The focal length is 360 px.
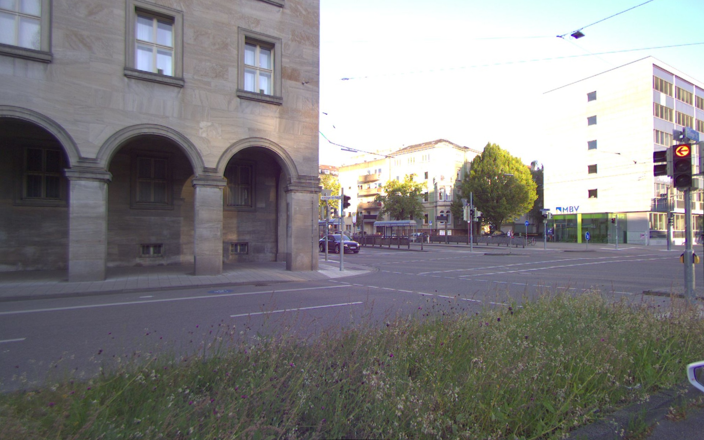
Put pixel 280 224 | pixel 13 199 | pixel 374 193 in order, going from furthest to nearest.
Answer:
pixel 374 193 → pixel 280 224 → pixel 13 199

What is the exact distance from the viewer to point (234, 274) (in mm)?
12778

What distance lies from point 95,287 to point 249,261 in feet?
22.5

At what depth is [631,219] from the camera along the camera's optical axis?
154 feet

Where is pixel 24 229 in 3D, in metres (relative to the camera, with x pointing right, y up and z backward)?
(-12.08, -0.24, -13.22)

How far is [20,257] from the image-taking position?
13.2m

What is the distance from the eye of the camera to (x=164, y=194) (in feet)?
51.2

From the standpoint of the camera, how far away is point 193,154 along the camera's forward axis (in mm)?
12893

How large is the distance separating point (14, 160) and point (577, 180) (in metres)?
59.6

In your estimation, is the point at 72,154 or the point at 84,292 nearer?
the point at 84,292

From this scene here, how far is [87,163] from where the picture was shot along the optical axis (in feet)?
37.3

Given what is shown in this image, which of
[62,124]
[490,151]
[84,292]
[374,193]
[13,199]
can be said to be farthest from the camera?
[374,193]

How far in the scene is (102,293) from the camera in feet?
32.3

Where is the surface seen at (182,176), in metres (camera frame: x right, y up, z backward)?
(-7.56, 1.95, -15.86)

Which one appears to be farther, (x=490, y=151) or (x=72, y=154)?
(x=490, y=151)

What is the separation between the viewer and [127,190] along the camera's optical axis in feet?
48.6

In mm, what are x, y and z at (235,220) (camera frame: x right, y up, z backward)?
(-5588, 98, -16972)

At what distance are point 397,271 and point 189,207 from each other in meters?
9.54

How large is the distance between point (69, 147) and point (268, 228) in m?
8.46

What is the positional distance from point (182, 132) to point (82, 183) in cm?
343

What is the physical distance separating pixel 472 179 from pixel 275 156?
152 ft

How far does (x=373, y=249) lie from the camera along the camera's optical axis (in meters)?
29.9

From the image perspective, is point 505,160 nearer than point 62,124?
No
